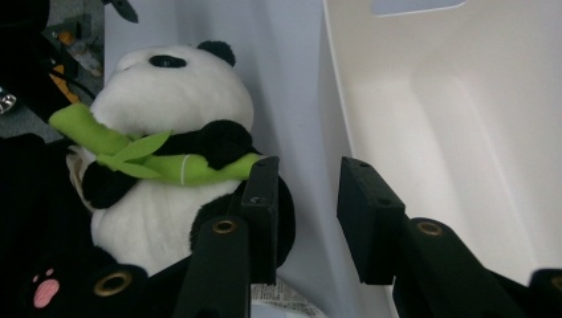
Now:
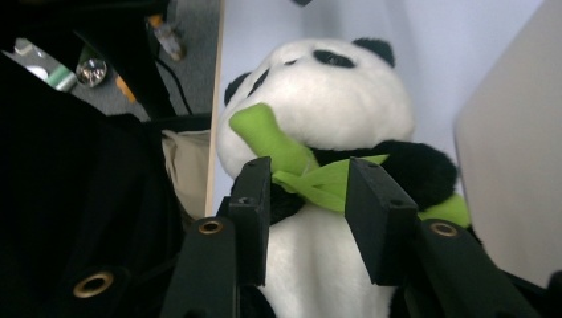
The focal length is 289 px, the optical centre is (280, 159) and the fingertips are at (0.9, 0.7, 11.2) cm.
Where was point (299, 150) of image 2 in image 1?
[117, 136]
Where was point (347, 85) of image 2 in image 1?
[171, 82]
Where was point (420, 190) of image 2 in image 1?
[212, 153]
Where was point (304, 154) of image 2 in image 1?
[122, 139]
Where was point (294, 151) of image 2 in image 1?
[112, 138]
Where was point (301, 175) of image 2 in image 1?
[115, 155]
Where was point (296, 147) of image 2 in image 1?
[114, 134]
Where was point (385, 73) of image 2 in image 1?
[212, 69]
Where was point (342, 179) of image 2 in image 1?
[147, 153]
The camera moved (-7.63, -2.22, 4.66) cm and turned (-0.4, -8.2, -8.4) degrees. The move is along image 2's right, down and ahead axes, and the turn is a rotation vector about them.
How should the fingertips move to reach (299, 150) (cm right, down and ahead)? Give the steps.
Same point in image 1: (117, 136)
Lens distortion: small
With the camera's turn undone = (117, 136) rotated by (0.4, 8.2, 8.4) degrees = (172, 116)
Shift in x = 172 - 299 = -127 px
Pixels from centre = 172 - 280 = -108 px
Depth = (focal length × move right - pixels from centre × move ahead) / shift = (289 × (-7.63) - (-108) × 4.66) / (-127) = (-2205.07 - (-503.28)) / (-127) = -1701.79 / (-127) = 13.4 cm
Right of the camera = (x - centre x) × depth / focal length = (299 - 280) × 13.4 / 289 = 0.9 cm
Down from the camera = (y - centre y) × depth / focal length = (150 - 159) × 13.4 / 289 = -0.4 cm
Offset = (right, down, depth) - fingertips = (0.9, -0.4, 13.4) - (0.9, 0.7, 11.2) = (0.0, -1.1, 2.2) cm
Would the fingertips close on that exact spot? no
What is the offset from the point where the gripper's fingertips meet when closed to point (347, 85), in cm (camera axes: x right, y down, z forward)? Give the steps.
Same point in image 1: (171, 82)
Lens distortion: small
With the camera's turn undone = (171, 82) rotated by (0.4, 8.2, 8.4) degrees = (228, 71)
Shift in x = 228 - 347 = -119 px
Pixels from centre = 228 - 280 = -52 px
Depth = (focal length × move right - pixels from centre × move ahead) / shift = (289 × (-7.63) - (-52) × 4.66) / (-119) = (-2205.07 - (-242.32)) / (-119) = -1962.75 / (-119) = 16.5 cm
Right of the camera = (x - centre x) × depth / focal length = (347 - 280) × 16.5 / 289 = 3.8 cm
Down from the camera = (y - centre y) × depth / focal length = (85 - 159) × 16.5 / 289 = -4.2 cm
Offset = (right, down, depth) - fingertips = (3.8, -4.2, 16.5) - (0.9, 0.7, 11.2) = (2.9, -4.9, 5.3) cm
Would the fingertips close on that exact spot? no
